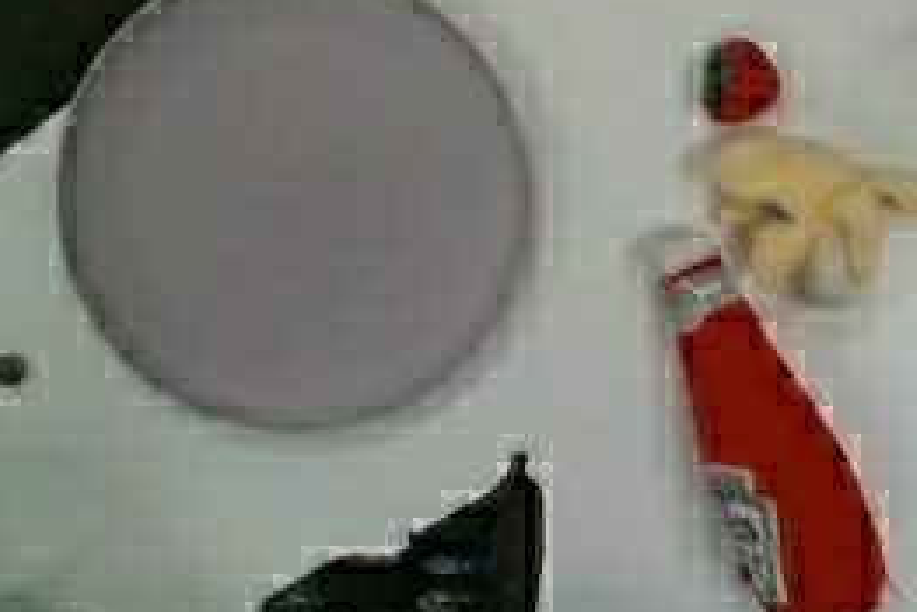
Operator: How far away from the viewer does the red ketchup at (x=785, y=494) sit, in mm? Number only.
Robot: 533
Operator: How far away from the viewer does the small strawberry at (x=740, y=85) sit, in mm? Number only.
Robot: 550
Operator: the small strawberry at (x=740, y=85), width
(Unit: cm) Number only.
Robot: 4.1
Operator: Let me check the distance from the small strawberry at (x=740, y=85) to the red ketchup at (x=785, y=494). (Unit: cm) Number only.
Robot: 20.8
